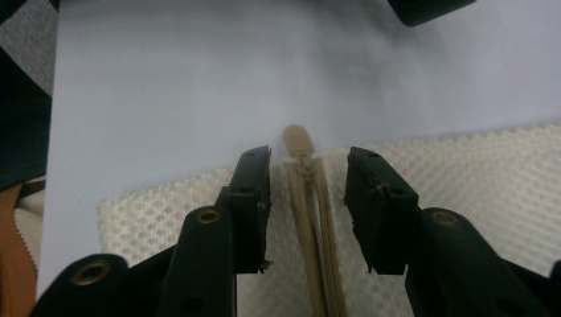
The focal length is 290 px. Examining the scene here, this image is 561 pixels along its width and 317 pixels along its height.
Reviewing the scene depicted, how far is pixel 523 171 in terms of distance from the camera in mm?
121

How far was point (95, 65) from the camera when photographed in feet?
0.458

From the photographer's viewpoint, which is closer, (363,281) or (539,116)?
(363,281)

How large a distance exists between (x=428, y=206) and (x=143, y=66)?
0.145 metres

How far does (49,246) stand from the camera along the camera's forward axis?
0.116m

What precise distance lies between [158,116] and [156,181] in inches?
1.21

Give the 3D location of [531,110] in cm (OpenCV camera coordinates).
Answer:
(12.0, -2.3, 13.6)

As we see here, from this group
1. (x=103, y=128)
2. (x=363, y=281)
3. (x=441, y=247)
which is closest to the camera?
(x=441, y=247)

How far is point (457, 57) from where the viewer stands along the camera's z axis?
0.144 metres

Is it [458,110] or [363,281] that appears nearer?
[363,281]

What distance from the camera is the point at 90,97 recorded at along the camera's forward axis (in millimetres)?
135

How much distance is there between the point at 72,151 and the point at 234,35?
0.093 m

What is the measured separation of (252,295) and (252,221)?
5.1 cm

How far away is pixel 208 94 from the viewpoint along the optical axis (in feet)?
0.446

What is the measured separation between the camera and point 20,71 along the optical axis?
28.4 cm

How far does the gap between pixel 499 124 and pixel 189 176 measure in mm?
144

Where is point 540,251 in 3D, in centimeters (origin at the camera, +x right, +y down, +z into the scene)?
(10.1, 3.6, 11.0)

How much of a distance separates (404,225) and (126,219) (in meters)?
0.105

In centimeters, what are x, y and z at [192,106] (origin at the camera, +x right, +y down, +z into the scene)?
(-4.1, -2.4, 13.4)

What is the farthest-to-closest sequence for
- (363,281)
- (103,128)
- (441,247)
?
1. (103,128)
2. (363,281)
3. (441,247)

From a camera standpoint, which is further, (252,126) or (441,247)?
(252,126)

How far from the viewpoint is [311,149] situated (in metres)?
0.128

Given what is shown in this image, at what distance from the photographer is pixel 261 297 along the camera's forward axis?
10.8 cm
